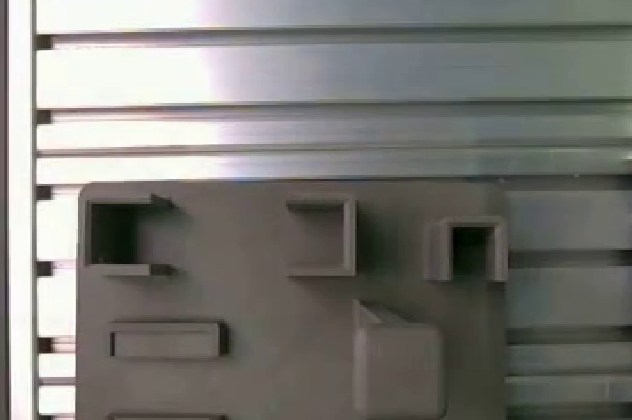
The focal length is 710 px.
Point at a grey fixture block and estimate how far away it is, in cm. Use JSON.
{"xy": [400, 353], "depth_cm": 21.9}
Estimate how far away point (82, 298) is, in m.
0.361
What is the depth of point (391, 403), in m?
0.218
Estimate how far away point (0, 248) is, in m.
0.371
